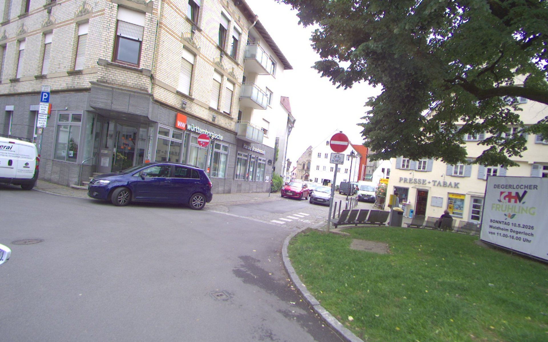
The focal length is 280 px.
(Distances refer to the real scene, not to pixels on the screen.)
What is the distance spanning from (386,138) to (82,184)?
38.8 ft

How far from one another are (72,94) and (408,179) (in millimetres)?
23049

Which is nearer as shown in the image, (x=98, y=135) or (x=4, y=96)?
(x=98, y=135)

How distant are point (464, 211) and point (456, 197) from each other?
3.66ft

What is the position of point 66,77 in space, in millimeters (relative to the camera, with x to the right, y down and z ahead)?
(-9341, -4386, 12611)

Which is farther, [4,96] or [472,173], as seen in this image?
[472,173]

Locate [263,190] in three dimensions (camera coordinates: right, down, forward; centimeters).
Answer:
(-104, 103, 2505)

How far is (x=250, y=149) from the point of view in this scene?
70.3 feet

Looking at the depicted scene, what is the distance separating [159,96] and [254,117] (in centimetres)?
1027

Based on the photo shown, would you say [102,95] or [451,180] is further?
[451,180]

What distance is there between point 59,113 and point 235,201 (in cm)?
886

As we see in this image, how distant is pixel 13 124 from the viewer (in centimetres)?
1462

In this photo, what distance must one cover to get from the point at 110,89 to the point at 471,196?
75.6 ft

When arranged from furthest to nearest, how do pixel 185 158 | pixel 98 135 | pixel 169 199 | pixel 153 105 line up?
pixel 185 158
pixel 98 135
pixel 153 105
pixel 169 199

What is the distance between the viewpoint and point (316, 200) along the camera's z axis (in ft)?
70.1

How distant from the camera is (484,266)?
537 cm

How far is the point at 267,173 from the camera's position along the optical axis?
2545 cm

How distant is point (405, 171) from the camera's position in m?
23.6

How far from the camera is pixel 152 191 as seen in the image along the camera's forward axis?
955 cm

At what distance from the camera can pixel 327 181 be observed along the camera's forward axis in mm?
66080

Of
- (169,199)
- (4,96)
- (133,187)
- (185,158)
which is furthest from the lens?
(4,96)

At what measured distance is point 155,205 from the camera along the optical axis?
33.5 ft

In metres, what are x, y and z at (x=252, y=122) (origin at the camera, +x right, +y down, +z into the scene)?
(-1.77, -4.14, 21.58)
